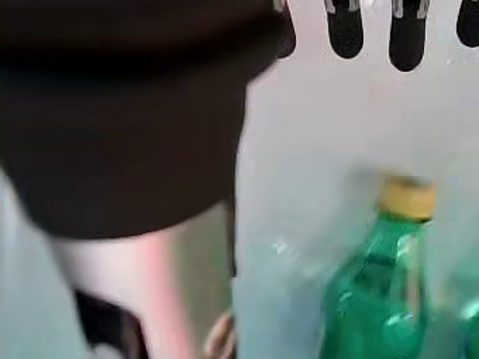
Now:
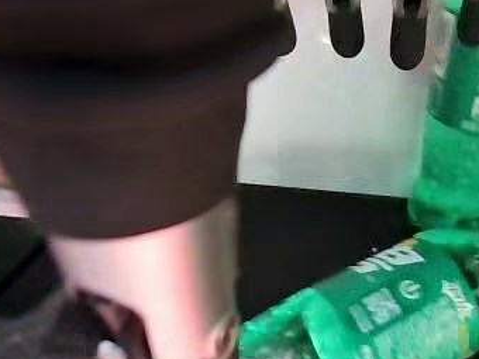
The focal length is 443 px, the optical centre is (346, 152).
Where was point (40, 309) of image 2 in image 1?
out of view
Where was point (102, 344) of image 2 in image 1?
on the gripper
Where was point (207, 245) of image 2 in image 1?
on the gripper
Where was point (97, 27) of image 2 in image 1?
on the gripper
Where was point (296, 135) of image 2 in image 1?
out of view
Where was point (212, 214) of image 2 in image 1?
on the gripper
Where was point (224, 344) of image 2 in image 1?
on the gripper
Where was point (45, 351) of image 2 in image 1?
out of view
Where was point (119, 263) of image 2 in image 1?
on the gripper
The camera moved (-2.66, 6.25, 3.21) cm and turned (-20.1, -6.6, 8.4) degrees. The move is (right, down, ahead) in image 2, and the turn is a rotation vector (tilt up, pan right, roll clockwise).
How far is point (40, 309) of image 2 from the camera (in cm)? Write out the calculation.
Same point in image 1: out of view, so can't triangulate
Depth ≈ 22.6 cm
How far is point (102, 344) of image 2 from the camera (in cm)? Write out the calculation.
Same point in image 1: it moves with the camera, so can't triangulate
Depth ≈ 7.1 cm
